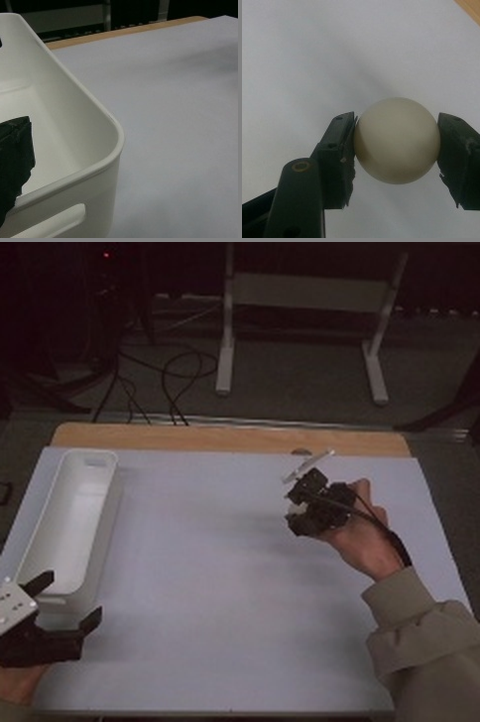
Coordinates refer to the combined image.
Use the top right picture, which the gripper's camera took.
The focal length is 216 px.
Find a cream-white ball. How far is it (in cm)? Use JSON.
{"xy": [396, 139], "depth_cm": 8.6}
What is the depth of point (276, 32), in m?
0.225
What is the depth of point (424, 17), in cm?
27.4
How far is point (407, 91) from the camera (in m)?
0.245
